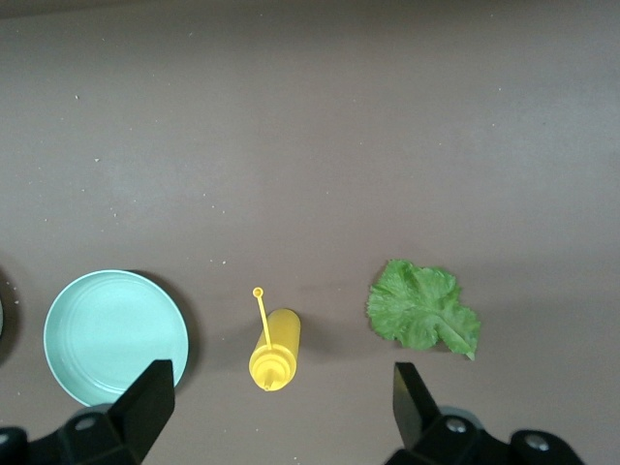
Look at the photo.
Which is closer, the yellow squeeze bottle or the mint-green plate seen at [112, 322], to the gripper fingertips?
=> the yellow squeeze bottle
Tell me whether the jaws would still fall short of the lettuce once pushed 10 centimeters along their axis.
=> yes
How far should you strafe to line up with the lettuce?
=> right by 15.2 centimeters
